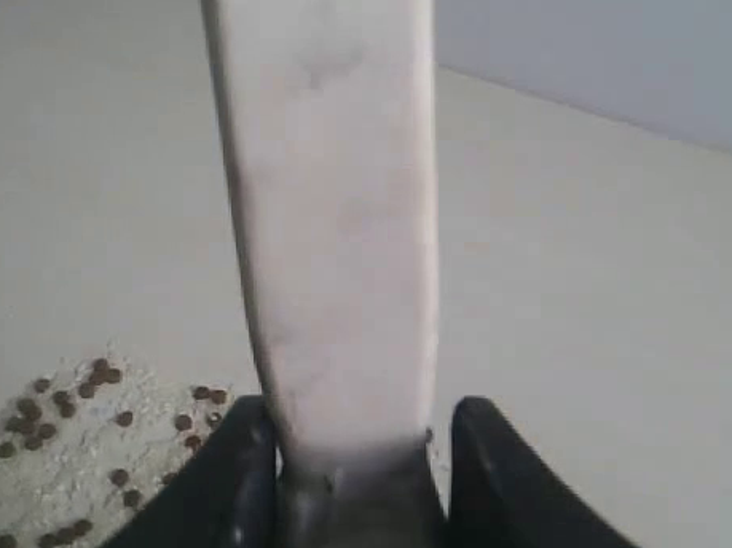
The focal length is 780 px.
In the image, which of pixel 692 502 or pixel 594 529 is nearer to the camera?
pixel 594 529

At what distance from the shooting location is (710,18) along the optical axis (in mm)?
507

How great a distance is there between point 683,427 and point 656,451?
0.02 meters

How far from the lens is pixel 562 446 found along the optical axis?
15.41 inches

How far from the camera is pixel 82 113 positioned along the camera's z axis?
59.4 centimetres

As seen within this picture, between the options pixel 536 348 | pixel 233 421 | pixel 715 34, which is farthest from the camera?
pixel 715 34

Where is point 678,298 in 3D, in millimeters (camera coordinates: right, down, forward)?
(182, 14, 464)

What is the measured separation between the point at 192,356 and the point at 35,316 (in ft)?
0.32

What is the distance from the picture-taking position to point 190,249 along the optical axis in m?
0.49

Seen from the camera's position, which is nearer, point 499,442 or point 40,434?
point 499,442

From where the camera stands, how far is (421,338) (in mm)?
96

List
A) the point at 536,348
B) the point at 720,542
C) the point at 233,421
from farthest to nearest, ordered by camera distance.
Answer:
the point at 536,348 → the point at 720,542 → the point at 233,421

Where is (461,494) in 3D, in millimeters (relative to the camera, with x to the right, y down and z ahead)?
(11, 26, 93)

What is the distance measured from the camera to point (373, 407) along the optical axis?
0.10m

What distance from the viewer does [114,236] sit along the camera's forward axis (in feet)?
1.63

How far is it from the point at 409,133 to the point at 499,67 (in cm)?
55.6

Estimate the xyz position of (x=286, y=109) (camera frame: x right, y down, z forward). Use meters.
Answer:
(-0.008, -0.018, 0.083)

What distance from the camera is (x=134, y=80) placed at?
627 millimetres

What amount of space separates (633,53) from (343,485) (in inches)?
20.76

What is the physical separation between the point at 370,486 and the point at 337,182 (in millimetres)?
39

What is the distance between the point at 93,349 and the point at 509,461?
382 mm

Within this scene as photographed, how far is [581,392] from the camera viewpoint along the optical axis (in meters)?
0.41

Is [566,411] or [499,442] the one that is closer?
[499,442]
